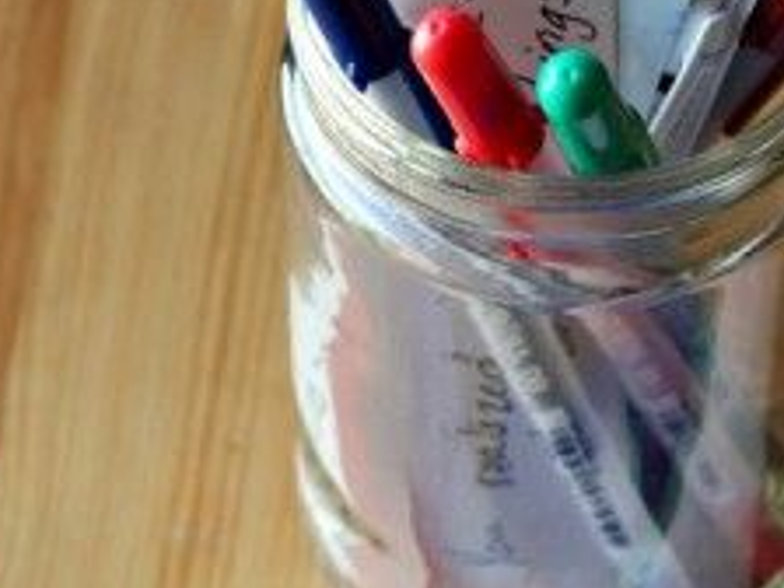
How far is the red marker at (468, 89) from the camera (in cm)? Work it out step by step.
Edge pixels: (423, 16), (526, 171)
Real size across the view: about 2.4 cm
Size in the image = sqrt((526 - 423)^2 + (171 - 16)^2) = 186 px
Focal length: about 6190 px
Depth = focal length * real size / size in the image = 6190 * 2.4 / 186 = 79.9 cm
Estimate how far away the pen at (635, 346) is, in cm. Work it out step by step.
Edge pixels: (416, 24), (746, 512)
Real size across the view: about 8.1 cm
Size in the image = sqrt((746 - 416)^2 + (512 - 24)^2) = 589 px
Depth = focal length * real size / size in the image = 6190 * 8.1 / 589 = 85.1 cm
